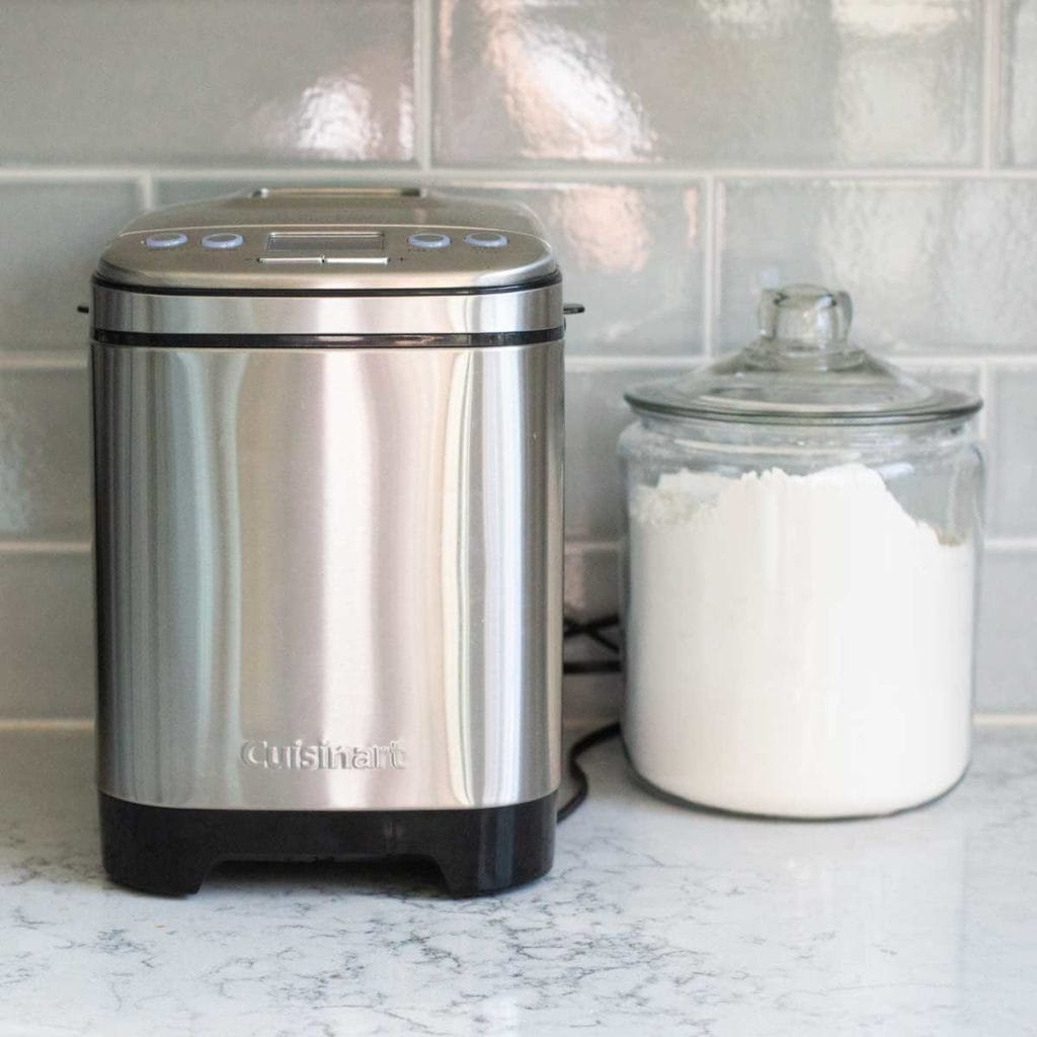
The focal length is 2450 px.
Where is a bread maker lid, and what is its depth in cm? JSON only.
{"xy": [330, 266], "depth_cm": 112.1}
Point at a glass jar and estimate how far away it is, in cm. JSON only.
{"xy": [802, 575], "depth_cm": 123.3}
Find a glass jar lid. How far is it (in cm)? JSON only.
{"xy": [803, 375], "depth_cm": 126.2}
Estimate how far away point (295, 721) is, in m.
1.141
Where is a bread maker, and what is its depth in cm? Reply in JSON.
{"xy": [330, 536], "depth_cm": 113.2}
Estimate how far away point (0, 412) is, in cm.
140.7
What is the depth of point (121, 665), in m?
1.157
